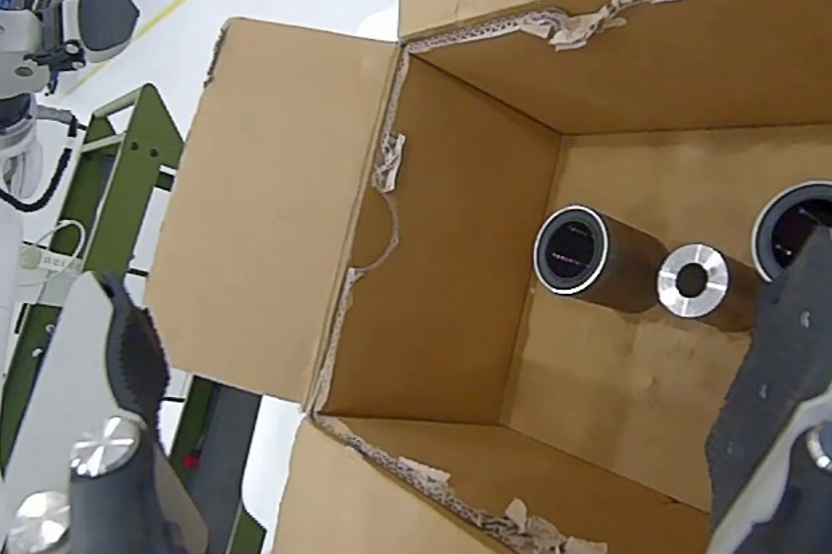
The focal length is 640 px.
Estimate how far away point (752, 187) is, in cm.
36.1
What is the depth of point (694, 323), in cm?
37.0
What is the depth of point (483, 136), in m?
0.426
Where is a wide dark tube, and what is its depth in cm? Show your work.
Pixel: (626, 279)
Endpoints: (587, 301), (610, 217)
Apparent size = sqrt((610 - 587)**2 + (301 - 217)**2) = 87 px
Actual size ~ 4.8 cm
Depth = focal length * actual size / apparent size = 640 * 4.8 / 87 = 35.3 cm
